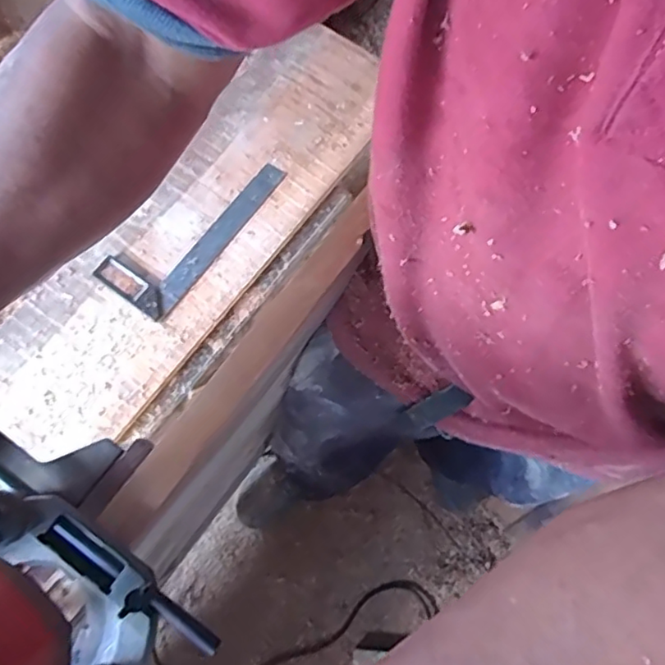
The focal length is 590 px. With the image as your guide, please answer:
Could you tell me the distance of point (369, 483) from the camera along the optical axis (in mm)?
1285

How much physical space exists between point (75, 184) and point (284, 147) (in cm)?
70.5

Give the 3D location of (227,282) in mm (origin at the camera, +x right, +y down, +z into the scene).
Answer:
(-154, -73, 875)

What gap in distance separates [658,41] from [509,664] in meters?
0.222

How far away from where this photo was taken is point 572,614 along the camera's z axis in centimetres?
23.2

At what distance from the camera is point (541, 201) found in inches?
9.58

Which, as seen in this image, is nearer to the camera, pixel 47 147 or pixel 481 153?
pixel 481 153

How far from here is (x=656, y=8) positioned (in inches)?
6.30

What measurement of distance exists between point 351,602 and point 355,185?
2.702 ft

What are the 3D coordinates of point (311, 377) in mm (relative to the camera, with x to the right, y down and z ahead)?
(-23, 50, 658)

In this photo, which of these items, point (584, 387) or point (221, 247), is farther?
point (221, 247)

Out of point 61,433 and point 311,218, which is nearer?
point 61,433

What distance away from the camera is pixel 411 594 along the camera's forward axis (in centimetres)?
120.4

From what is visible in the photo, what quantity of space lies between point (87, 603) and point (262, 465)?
0.870 metres

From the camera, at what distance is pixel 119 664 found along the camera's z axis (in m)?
0.377

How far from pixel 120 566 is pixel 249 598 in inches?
35.10

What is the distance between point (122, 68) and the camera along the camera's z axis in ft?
0.927

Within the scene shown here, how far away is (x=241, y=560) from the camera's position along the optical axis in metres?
1.223

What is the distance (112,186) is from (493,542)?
1.121 m

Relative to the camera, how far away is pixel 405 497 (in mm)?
1270

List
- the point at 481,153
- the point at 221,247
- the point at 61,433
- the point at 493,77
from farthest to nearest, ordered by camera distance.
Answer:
the point at 221,247 > the point at 61,433 > the point at 481,153 > the point at 493,77

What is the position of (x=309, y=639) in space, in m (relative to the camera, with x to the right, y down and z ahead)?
(-0.045, 0.609, 1.175)

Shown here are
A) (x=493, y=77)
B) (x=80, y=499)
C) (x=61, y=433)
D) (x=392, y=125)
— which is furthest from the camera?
(x=61, y=433)
